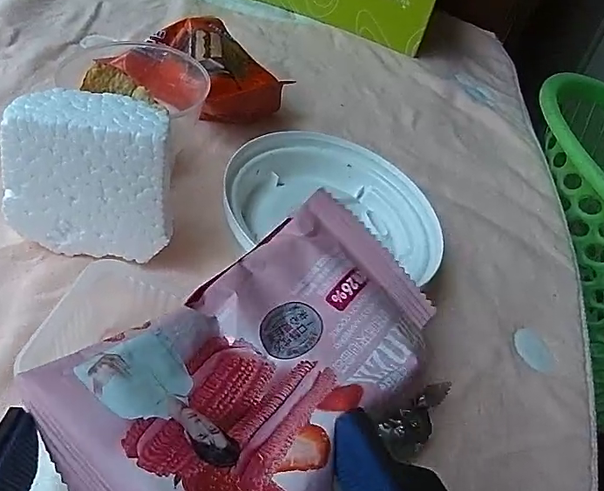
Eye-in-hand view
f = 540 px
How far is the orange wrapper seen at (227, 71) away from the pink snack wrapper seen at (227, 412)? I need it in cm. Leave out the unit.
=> 18.9
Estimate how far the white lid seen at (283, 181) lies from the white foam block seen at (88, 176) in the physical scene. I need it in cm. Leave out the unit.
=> 10.1
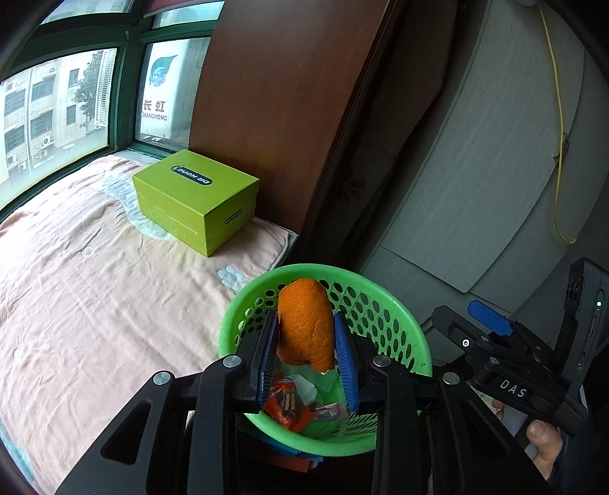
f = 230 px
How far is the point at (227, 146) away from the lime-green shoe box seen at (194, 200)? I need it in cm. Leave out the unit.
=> 16.0
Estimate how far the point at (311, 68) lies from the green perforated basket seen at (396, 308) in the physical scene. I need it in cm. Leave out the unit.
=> 40.1
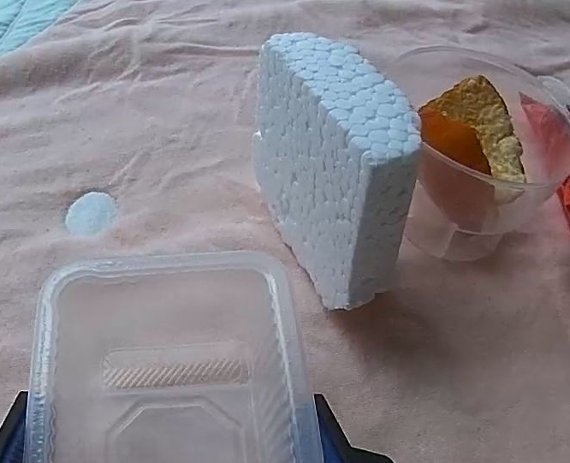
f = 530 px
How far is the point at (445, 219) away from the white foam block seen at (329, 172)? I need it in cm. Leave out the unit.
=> 6.1
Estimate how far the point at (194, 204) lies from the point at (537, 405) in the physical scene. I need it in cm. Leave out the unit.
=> 13.1
